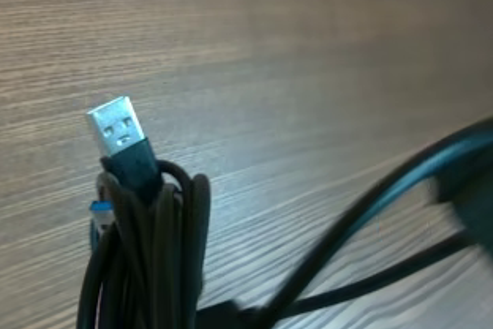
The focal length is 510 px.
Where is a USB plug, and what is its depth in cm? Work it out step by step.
Position in the image: (127, 151)
Endpoints: (104, 164), (148, 143)
Size in pixels = √((148 − 104)² + (164 − 143)²) = 49 px
Actual size ≈ 1.2 cm
Distance = focal length × actual size ÷ size in pixels = 510 × 1.2 ÷ 49 = 12.5 cm
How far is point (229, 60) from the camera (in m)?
0.392
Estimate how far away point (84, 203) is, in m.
0.310
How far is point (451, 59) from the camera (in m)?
0.578
